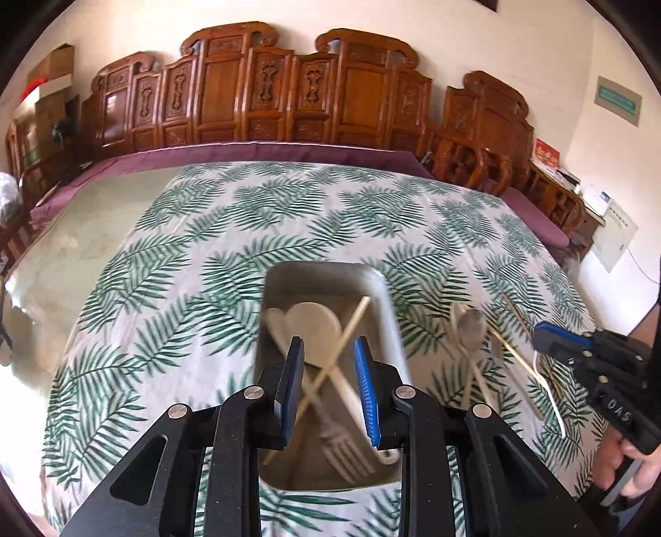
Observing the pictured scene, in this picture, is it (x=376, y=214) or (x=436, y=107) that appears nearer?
(x=376, y=214)

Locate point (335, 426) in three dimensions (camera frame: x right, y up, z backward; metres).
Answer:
(0.004, -0.128, -0.197)

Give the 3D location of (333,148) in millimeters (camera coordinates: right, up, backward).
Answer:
(15, 592, -1025)

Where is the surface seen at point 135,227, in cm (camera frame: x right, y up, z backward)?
(-34.8, 9.6, -34.9)

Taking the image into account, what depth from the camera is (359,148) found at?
1.078 m

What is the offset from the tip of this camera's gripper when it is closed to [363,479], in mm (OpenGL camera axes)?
(28, -132, -33)

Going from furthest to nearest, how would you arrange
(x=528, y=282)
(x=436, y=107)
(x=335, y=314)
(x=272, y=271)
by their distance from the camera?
1. (x=436, y=107)
2. (x=528, y=282)
3. (x=335, y=314)
4. (x=272, y=271)

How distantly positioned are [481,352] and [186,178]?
2.152 feet

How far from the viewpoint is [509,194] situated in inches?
40.67

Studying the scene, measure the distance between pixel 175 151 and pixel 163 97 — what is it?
14.86 inches

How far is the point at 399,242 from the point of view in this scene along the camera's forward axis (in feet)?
1.310

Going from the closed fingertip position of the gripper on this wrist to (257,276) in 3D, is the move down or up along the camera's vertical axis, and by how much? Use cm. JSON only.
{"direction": "up", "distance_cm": 4.1}

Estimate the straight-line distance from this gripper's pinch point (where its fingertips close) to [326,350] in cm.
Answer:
10.4

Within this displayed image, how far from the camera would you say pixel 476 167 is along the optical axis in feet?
2.285

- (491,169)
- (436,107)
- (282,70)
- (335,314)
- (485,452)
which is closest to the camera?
(485,452)

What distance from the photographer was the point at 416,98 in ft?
3.244

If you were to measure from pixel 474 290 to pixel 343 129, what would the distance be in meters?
1.055

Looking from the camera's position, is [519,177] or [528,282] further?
[519,177]

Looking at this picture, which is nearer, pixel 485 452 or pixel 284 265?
pixel 485 452

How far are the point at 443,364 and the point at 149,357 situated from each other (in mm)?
321

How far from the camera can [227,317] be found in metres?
0.262

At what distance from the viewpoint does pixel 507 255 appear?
0.432m

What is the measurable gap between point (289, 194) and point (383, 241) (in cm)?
20.4

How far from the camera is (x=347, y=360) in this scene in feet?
0.775

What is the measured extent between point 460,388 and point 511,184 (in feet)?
5.235

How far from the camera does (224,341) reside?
0.791ft

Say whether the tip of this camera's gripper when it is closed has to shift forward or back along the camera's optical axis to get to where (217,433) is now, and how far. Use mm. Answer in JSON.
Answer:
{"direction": "back", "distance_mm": 72}
